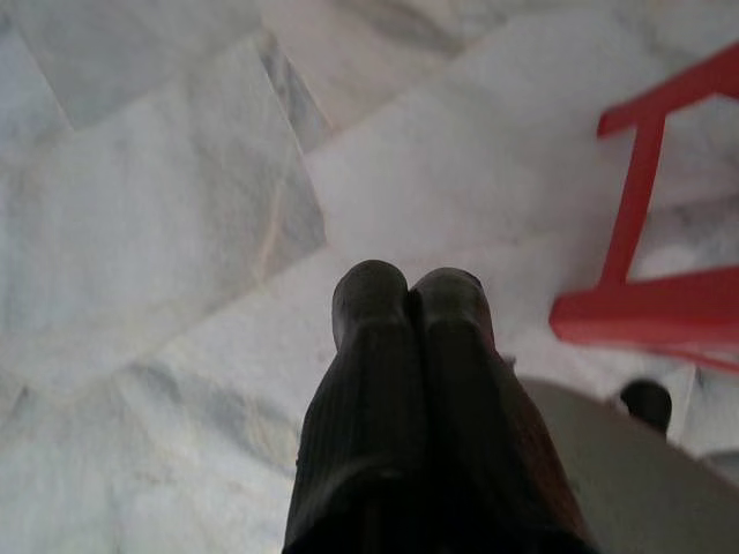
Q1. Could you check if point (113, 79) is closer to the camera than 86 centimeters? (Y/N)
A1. Y

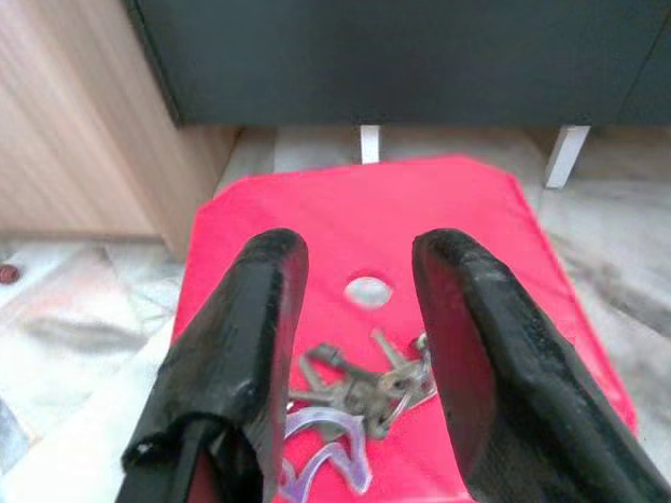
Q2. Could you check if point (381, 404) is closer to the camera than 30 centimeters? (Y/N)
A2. Y

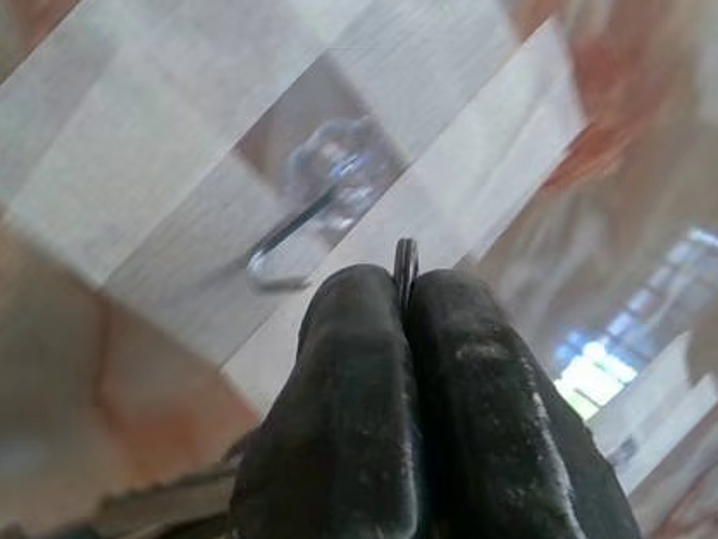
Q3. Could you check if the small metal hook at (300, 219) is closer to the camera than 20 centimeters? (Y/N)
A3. Y

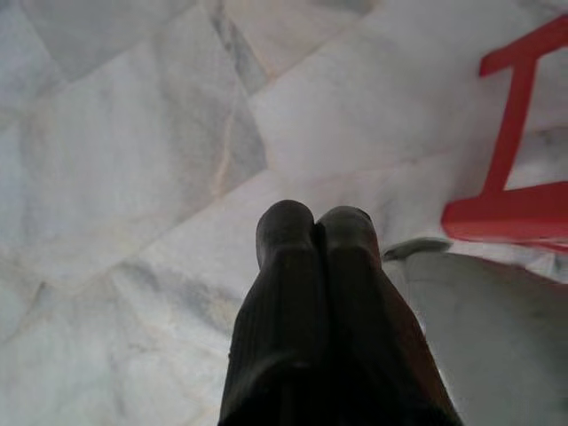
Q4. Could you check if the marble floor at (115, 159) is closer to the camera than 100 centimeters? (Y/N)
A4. Y

